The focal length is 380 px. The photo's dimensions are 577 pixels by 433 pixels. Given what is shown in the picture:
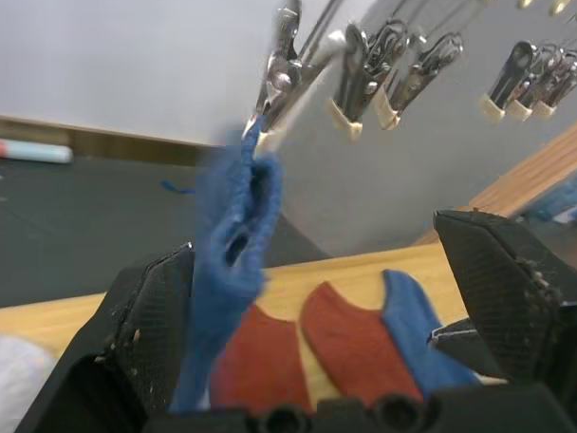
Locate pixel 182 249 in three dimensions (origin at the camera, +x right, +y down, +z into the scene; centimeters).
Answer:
(-2.8, 0.9, 9.9)

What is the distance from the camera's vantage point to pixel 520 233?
8.1 centimetres

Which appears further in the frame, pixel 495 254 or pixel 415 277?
pixel 415 277

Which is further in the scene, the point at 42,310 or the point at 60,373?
the point at 42,310

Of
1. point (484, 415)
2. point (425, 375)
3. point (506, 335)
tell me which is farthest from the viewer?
point (425, 375)

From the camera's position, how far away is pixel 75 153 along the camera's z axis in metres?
1.09

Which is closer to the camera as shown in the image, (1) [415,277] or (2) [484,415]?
(2) [484,415]

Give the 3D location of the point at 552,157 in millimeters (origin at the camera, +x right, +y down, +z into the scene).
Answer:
(330, -74, 465)

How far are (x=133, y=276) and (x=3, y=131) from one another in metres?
1.14

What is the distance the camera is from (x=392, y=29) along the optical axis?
0.518ft

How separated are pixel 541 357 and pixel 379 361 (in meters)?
0.31

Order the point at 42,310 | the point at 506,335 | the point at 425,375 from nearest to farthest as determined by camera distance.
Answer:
1. the point at 506,335
2. the point at 42,310
3. the point at 425,375

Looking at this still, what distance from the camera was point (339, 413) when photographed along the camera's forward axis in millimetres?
55

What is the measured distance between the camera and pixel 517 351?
0.235 ft

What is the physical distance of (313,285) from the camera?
367 mm

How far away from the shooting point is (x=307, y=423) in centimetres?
5.4

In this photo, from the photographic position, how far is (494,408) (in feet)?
0.17

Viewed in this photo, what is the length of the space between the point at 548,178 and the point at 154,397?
1.771 ft

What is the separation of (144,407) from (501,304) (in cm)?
7.1

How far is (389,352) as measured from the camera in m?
0.36

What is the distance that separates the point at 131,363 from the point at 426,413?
49 mm

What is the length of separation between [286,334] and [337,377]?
2.31 inches

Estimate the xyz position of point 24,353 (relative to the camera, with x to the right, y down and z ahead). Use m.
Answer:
(-0.150, 0.078, 0.211)
